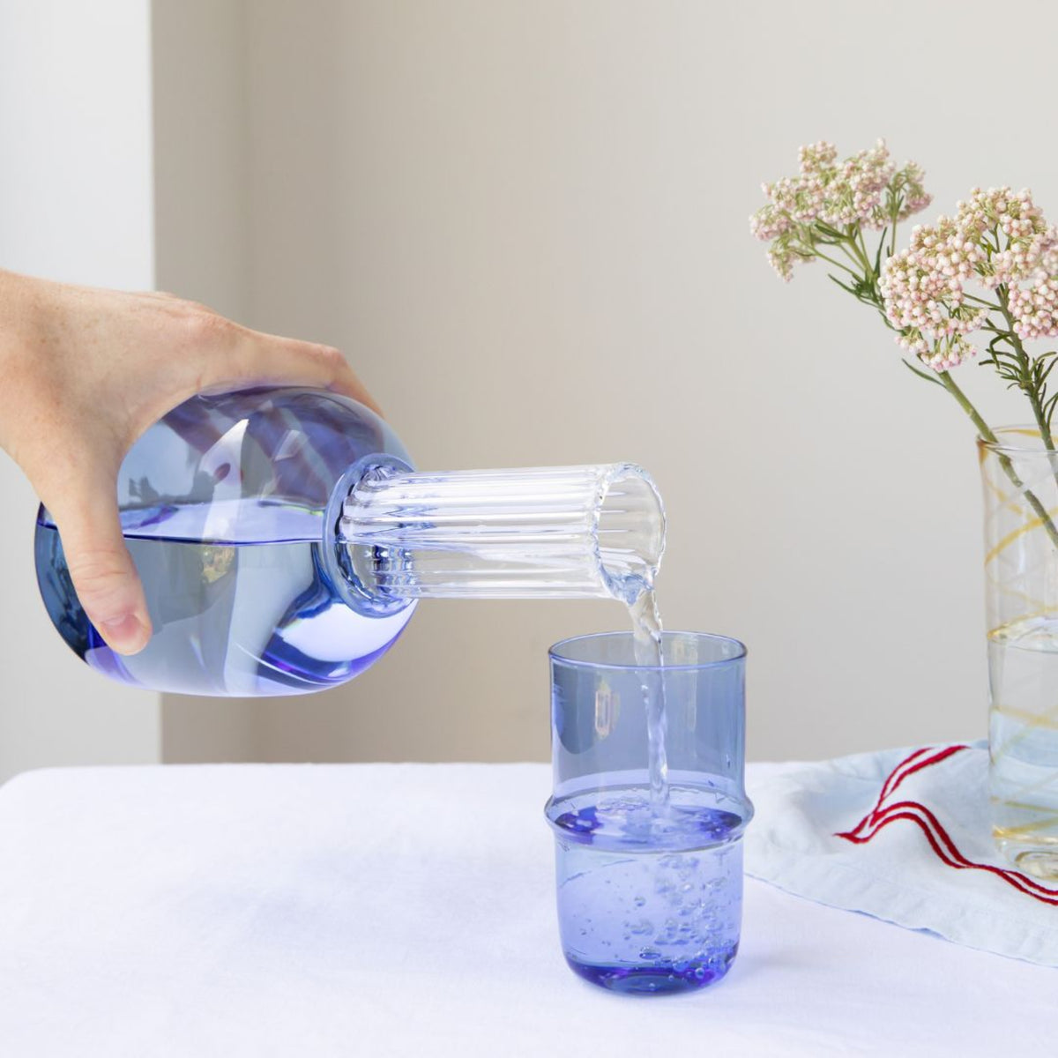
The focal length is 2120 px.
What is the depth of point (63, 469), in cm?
71.7
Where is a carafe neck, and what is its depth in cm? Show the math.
Position in the image: (497, 533)
Opposite edges: (335, 540), (662, 530)
Apparent size = sqrt((662 - 335)^2 + (540 - 530)^2) = 327 px
True size: about 10.8 cm
Distance = focal length * true size / apparent size = 2120 * 10.8 / 327 = 70.0 cm
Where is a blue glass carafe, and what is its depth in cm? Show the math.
Position in the image: (332, 544)
Opposite edges: (40, 565), (662, 514)
Apparent size = sqrt((662 - 40)^2 + (565 - 514)^2) = 624 px
True size: about 21.4 cm
Distance = focal length * true size / apparent size = 2120 * 21.4 / 624 = 72.7 cm
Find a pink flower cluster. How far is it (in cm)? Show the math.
Position in the image: (834, 201)
Opposite edges: (753, 233), (919, 167)
Apparent size = sqrt((919 - 753)^2 + (233 - 167)^2) = 179 px
True size: about 6.9 cm
Distance = focal length * true size / apparent size = 2120 * 6.9 / 179 = 81.7 cm
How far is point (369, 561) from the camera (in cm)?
72.8
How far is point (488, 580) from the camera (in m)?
0.701
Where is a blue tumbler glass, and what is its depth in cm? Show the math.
Position in the image: (637, 838)
Opposite edges: (630, 635), (650, 990)
Apparent size = sqrt((650 - 630)^2 + (990 - 635)^2) = 356 px
True size: about 11.5 cm
Distance = focal length * true size / apparent size = 2120 * 11.5 / 356 = 68.5 cm
